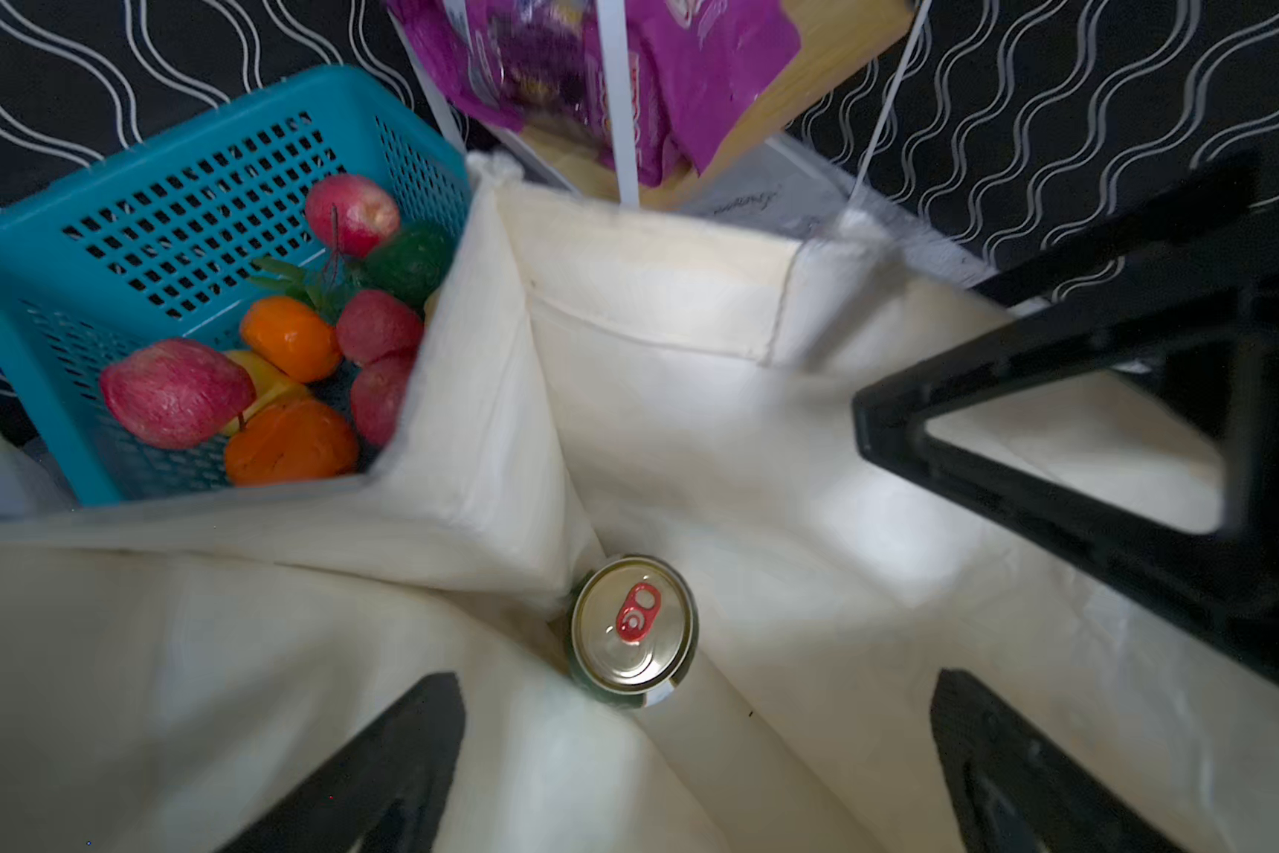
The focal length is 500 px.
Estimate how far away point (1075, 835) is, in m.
0.061
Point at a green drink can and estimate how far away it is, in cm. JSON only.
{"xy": [632, 636], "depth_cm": 22.6}
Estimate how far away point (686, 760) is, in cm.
30.3
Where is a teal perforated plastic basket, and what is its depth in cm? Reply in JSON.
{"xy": [131, 249], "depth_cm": 34.7}
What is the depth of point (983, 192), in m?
0.498
